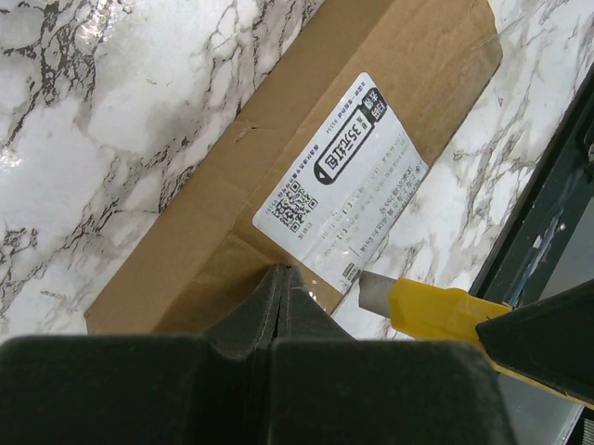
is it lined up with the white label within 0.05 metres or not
Yes
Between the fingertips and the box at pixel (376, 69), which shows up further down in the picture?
The fingertips
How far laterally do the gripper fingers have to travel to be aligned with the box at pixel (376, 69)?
Right 0.037 metres
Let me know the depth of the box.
0.145 metres
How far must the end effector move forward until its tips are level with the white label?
0.023 metres
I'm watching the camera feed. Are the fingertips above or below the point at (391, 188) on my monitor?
Below
